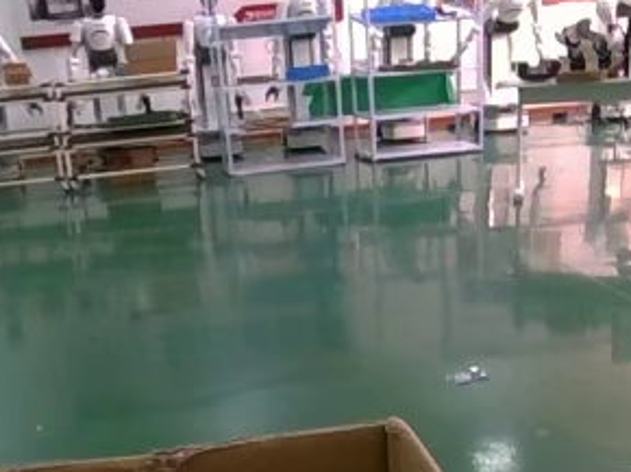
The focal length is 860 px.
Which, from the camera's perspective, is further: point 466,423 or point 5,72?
point 5,72

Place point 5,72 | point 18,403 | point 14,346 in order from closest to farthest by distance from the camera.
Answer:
point 18,403, point 14,346, point 5,72

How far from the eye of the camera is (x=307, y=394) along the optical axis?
288.2cm

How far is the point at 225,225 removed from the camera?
16.878ft

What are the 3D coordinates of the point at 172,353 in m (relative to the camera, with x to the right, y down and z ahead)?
(-0.555, 0.458, 3.273)

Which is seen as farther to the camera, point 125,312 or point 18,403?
point 125,312

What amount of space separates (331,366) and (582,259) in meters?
1.58

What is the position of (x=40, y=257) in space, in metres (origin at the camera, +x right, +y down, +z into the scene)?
(-1.532, 0.118, 4.648)

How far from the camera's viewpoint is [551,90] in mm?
4743

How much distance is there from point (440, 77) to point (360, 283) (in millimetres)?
2851

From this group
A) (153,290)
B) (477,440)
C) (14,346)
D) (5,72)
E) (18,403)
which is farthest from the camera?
(5,72)

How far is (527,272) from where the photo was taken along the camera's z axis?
13.049 ft

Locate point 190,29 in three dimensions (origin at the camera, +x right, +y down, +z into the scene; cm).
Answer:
(-100.5, -162.7, 692.8)

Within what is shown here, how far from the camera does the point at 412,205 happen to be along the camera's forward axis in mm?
5342

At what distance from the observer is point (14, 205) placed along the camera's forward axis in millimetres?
5868

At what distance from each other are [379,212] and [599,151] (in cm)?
203.0

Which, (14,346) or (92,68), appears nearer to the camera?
(14,346)

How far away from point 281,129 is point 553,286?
10.936 feet

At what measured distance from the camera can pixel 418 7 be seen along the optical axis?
6.46 m

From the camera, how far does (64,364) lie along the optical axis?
320.5cm

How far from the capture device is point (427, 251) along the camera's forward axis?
173.71 inches

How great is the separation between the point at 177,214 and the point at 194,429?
9.521ft

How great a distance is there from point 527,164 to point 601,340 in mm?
3090
